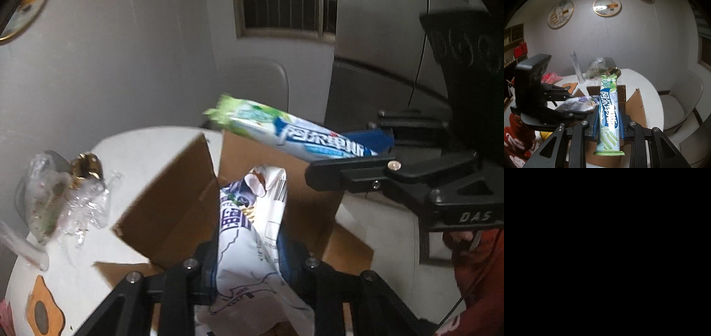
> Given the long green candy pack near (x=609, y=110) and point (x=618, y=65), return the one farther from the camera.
Point (x=618, y=65)
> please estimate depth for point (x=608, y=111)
Roughly 4.2 inches
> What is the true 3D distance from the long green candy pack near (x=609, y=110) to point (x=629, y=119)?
Roughly 1.2 inches
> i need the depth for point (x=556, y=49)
Roughly 39.3 inches
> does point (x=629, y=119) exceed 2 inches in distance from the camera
Yes
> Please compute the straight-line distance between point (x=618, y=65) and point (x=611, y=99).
Roughly 46.9 inches
